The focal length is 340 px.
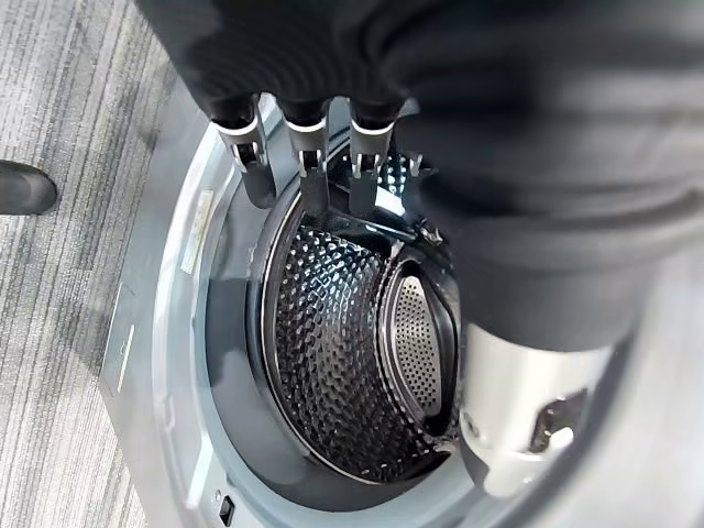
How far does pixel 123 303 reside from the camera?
50.5 cm

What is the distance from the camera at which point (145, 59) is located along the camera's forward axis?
0.495 meters

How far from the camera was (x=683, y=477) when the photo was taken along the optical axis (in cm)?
11.0

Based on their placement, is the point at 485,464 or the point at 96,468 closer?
the point at 485,464

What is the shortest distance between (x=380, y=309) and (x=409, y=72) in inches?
25.11

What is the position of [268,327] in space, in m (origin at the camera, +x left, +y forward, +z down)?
(0.105, 0.388, 0.051)

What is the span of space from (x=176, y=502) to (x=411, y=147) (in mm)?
391

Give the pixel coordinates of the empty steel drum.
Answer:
[341, 362]

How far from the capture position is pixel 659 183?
4.7 cm

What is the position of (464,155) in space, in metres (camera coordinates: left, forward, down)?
(-0.017, 0.056, -0.021)

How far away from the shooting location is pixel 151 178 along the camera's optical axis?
1.679ft

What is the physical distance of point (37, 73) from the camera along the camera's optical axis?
42.1 cm

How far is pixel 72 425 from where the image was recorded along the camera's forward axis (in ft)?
1.770

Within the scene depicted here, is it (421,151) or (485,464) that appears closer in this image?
(421,151)

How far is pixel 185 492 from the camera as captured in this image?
315 mm

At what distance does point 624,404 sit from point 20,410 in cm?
71.2

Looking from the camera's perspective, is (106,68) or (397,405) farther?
(397,405)

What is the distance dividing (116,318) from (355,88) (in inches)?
23.24
